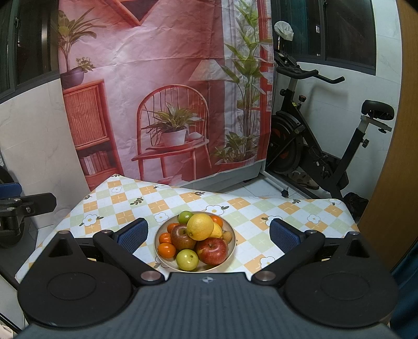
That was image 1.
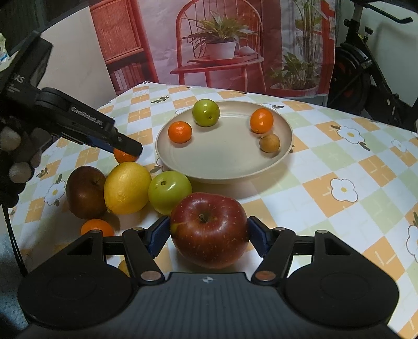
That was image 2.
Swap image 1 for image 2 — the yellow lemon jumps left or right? Left
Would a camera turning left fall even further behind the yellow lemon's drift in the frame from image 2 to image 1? Yes
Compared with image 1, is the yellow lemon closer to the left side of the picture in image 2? Yes
